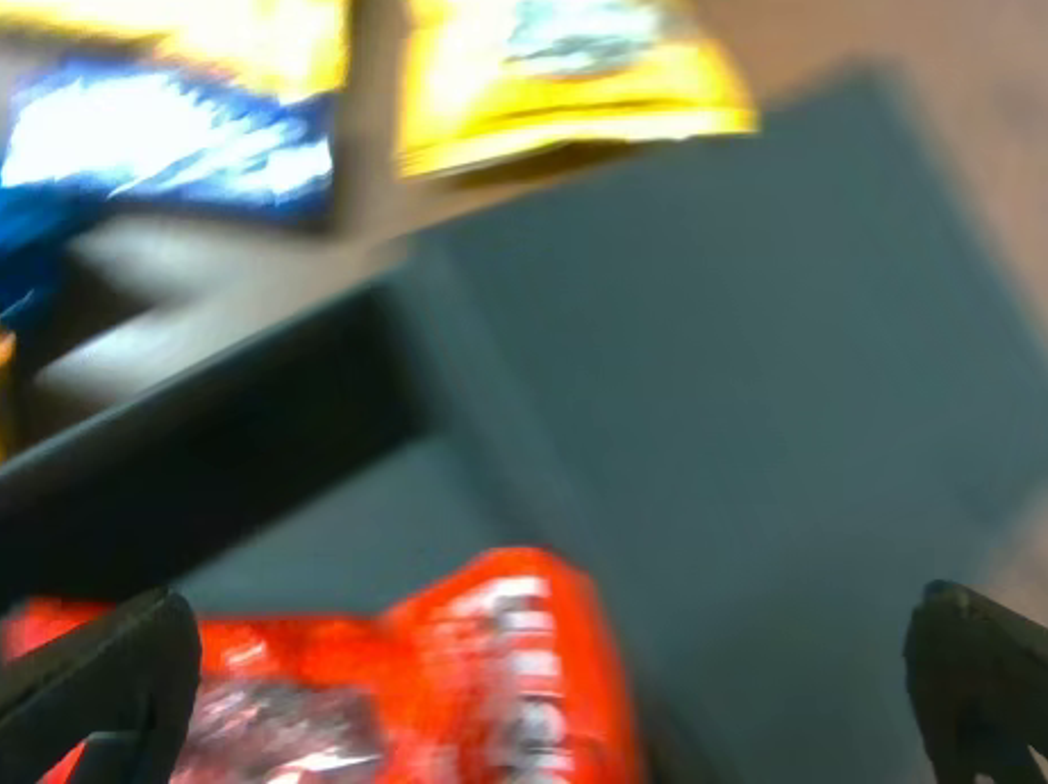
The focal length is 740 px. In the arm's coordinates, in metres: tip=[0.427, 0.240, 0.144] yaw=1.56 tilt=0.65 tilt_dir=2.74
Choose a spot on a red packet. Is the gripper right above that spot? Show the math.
Red packet: pixel (442, 676)
Going straight down, the gripper lands at: (415, 553)
Error right in the image ≈ 0.002 m
Error up in the image ≈ -0.028 m
Image right, in the arm's axes = (cos(yaw), sin(yaw)) = (cos(1.56), sin(1.56)) = (0.011, 1.000)
Image up, in the arm's axes = (-sin(yaw), cos(yaw)) = (-1.000, 0.011)
Move = error right × image right + error up × image up = 0.002 × (0.011, 1.000) + (-0.028) × (-1.000, 0.011) = (0.028, 0.002) m
Target = tip + move = (0.427, 0.240) + (0.028, 0.002) = (0.455, 0.242) m
Length of the move = √(0.028² + 0.002²) = 0.028 m
Lined up (within 0.02 m)? 0.028 ≥ 0.02, so no
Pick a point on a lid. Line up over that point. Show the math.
Lid: pixel (792, 342)
Going straight down, the gripper lands at: (415, 553)
Error right in the image ≈ 0.139 m
Error up in the image ≈ 0.078 m
Image right, in the arm's axes = (cos(yaw), sin(yaw)) = (cos(1.56), sin(1.56)) = (0.011, 1.000)
Image up, in the arm's axes = (-sin(yaw), cos(yaw)) = (-1.000, 0.011)
Move = error right × image right + error up × image up = 0.139 × (0.011, 1.000) + 0.078 × (-1.000, 0.011) = (-0.076, 0.140) m
Target = tip + move = (0.427, 0.240) + (-0.076, 0.140) = (0.351, 0.380) m
Length of the move = √((-0.076)² + 0.140²) = 0.159 m
Lined up before moving (within 0.02 m)? 0.159 ≥ 0.02, so no
